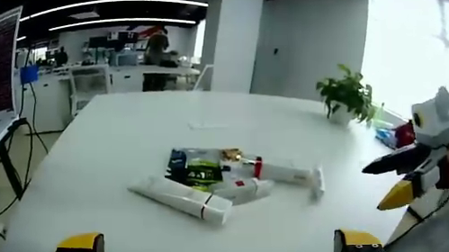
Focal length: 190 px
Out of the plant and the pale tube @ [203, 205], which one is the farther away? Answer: plant
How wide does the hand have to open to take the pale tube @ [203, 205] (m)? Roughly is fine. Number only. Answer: 0.04
